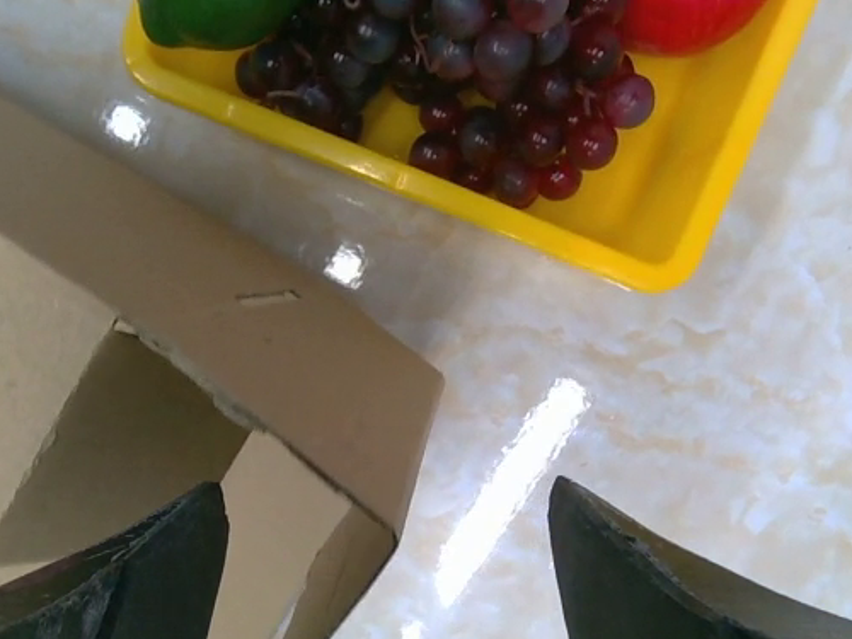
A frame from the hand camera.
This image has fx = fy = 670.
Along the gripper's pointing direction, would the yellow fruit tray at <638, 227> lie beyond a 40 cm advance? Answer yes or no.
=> no
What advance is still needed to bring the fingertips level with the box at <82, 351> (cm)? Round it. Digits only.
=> 1
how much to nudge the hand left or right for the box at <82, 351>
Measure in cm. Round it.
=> left: 6
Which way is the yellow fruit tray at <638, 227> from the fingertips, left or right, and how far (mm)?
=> right: 111
